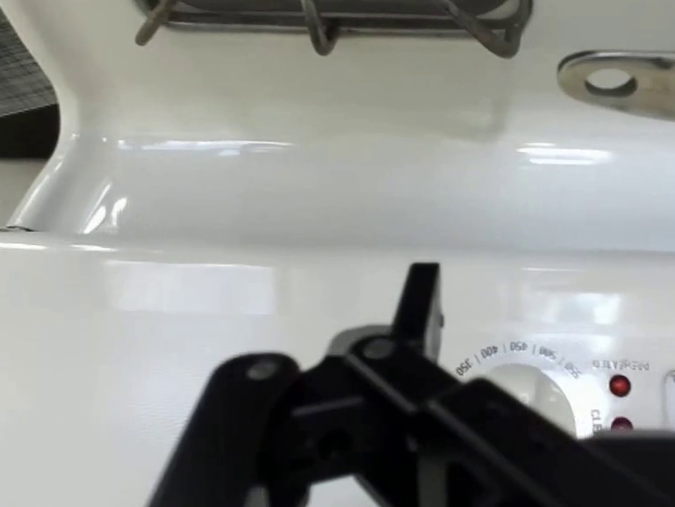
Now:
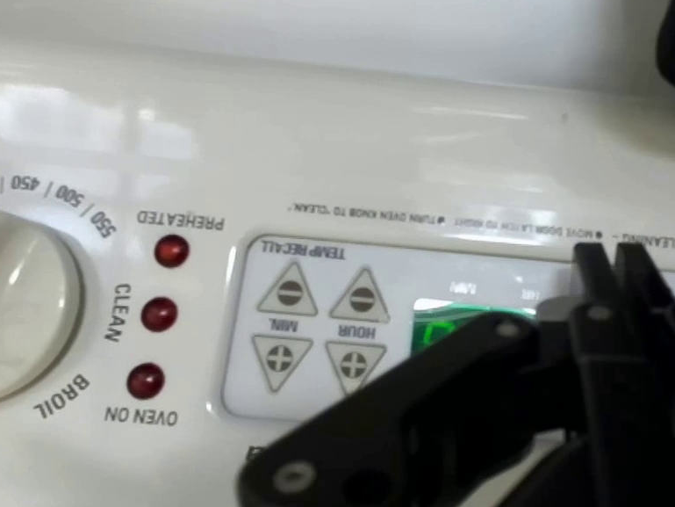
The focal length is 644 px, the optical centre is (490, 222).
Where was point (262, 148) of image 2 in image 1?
[661, 313]
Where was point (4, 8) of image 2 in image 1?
[381, 217]
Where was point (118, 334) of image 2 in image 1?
hidden
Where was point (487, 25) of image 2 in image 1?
out of view
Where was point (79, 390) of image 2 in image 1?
hidden
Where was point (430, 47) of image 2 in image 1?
out of view
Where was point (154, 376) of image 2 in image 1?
hidden
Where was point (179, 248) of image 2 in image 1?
[624, 383]
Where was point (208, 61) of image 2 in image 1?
[609, 258]
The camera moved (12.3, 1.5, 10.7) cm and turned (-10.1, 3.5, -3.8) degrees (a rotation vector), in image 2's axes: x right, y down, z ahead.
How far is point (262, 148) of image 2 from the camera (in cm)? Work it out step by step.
Same point in image 1: (661, 313)
Lens distortion: small
Corrected for the turn = (661, 313) rotated by (10.1, -3.5, 3.8) degrees = (615, 208)
Parallax in x = 615 - 262 = 353 px
Pixels from centre = 615 - 490 = 125 px
Depth = (focal length × move right - pixels from centre × move ahead) / parallax = (644 × 12.3 - 125 × 10.7) / 353 = (7921.2 - 1337.5) / 353 = 6583.7 / 353 = 18.7 cm
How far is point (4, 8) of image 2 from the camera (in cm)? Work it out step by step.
Same point in image 1: (381, 217)
Lens distortion: small
Corrected for the turn = (381, 217) rotated by (10.1, -3.5, 3.8) degrees = (342, 93)
Parallax in x = 342 - 4 = 338 px
Pixels from centre = 342 - 490 = -148 px
Depth = (focal length × move right - pixels from centre × move ahead) / parallax = (644 × 12.3 - (-148) × 10.7) / 338 = (7921.2 - (-1583.6)) / 338 = 9504.8 / 338 = 28.1 cm
